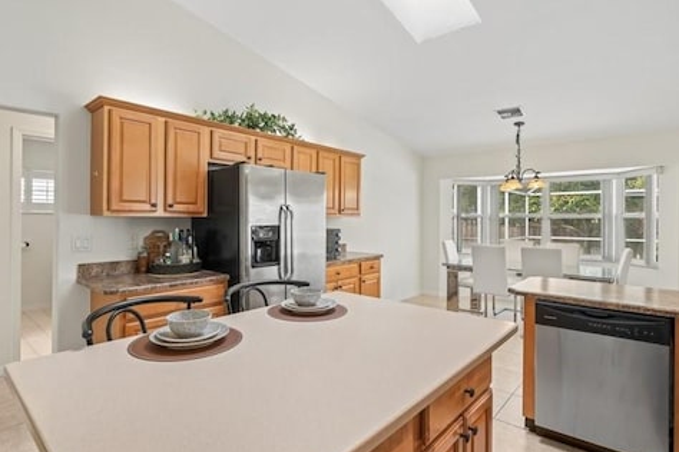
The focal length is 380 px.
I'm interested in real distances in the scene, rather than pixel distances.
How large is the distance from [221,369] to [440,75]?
3767mm

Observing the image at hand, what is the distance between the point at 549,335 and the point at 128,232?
3.16m

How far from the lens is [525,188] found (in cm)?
483

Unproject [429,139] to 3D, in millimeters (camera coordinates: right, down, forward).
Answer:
(1324, -1287, 5727)

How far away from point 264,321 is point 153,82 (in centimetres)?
271

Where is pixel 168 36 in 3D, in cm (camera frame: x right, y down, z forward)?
(-152, -168, 337)

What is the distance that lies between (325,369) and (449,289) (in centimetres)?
450

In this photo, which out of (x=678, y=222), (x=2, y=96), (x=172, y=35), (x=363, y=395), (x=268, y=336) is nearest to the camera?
(x=363, y=395)

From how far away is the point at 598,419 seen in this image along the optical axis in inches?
83.8

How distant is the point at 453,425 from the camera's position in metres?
1.17

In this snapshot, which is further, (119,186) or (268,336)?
(119,186)

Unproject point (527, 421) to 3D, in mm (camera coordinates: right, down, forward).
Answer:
(1168, 1215, 2419)

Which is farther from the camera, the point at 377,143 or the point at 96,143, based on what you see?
the point at 377,143

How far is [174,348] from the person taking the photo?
1.15 m

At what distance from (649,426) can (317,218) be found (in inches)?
106

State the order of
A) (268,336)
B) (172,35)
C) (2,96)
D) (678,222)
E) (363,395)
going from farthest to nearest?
(678,222), (172,35), (2,96), (268,336), (363,395)

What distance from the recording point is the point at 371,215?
5.51 meters

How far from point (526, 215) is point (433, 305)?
2001 millimetres

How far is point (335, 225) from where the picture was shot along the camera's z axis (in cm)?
501

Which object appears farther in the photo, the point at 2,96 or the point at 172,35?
the point at 172,35

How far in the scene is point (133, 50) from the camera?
3.16 m

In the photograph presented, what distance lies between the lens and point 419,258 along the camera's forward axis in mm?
6515

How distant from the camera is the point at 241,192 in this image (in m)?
3.01
